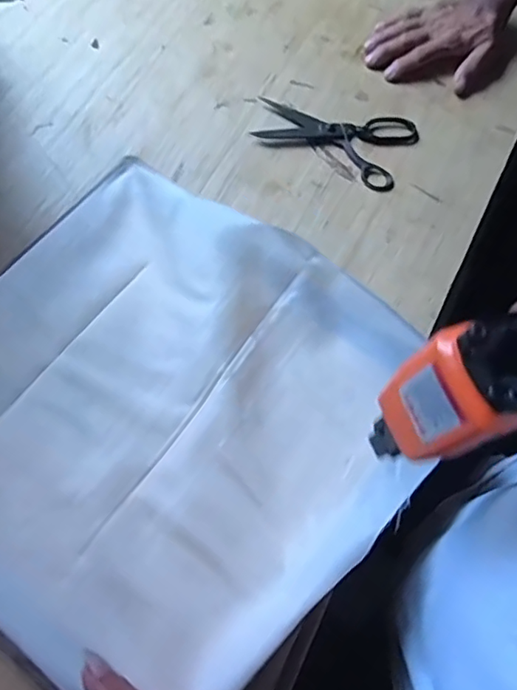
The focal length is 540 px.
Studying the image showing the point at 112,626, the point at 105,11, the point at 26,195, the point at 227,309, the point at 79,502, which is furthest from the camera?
the point at 105,11

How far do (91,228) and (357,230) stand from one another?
11.15 inches

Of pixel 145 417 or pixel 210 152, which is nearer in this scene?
pixel 145 417

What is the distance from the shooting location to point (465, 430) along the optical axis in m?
0.287

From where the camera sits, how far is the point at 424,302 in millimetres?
571

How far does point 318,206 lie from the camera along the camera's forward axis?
0.615 metres

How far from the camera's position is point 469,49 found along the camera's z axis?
664 millimetres

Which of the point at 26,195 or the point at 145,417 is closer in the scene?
the point at 145,417

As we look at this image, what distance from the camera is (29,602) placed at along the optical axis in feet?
1.341

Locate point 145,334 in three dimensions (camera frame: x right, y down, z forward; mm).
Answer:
(-103, -9, 492)

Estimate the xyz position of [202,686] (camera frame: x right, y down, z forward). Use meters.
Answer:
(-0.041, 0.251, 0.392)

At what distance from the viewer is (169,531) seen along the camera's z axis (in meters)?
0.441

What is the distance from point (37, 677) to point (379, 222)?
53.3cm

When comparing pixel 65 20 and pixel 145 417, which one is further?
pixel 65 20

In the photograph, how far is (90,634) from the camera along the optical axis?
15.89 inches

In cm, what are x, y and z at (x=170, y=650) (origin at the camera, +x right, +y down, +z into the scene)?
(-6.7, 23.0, 40.3)

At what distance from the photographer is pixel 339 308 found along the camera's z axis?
51.7 centimetres

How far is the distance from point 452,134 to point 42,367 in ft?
1.743

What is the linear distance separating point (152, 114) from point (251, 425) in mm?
404

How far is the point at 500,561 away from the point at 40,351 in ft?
1.312

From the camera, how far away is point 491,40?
2.198 ft

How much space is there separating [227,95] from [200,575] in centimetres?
53.6

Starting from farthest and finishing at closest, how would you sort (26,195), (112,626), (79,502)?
(26,195) > (79,502) > (112,626)
